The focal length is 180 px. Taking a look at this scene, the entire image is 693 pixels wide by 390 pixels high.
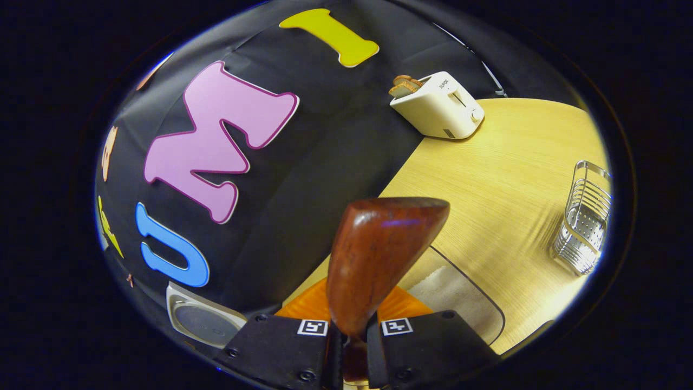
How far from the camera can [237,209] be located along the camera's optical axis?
351 millimetres

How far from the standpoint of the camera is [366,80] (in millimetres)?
350

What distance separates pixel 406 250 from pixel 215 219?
0.443 meters

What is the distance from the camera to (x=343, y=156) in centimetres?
41.6

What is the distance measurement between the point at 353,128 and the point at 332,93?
11.4cm

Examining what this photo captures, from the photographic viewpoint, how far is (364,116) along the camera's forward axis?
0.393 metres

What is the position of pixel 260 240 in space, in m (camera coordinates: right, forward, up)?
(-0.236, 0.413, -0.121)

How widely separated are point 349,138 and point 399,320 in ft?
1.363

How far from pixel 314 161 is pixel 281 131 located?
0.111m

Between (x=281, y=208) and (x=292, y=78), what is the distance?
1.166ft

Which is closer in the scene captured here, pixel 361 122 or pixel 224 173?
pixel 224 173

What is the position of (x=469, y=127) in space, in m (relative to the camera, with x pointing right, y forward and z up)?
(0.265, 0.279, 0.181)

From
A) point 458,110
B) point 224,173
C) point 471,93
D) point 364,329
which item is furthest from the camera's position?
point 471,93

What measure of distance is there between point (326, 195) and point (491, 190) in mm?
372

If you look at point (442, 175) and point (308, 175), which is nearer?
point (442, 175)

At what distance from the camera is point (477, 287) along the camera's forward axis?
14.7 centimetres

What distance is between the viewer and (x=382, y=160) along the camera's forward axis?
0.467 meters

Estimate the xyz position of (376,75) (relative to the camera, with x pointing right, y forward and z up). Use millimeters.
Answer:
(77, 350, 387)

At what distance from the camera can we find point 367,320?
7.0 centimetres

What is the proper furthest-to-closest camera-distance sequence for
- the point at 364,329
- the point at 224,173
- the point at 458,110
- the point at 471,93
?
the point at 471,93 > the point at 224,173 > the point at 458,110 > the point at 364,329

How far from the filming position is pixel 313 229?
0.474 metres

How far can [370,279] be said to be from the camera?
5.6 centimetres

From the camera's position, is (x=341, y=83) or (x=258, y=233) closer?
(x=341, y=83)
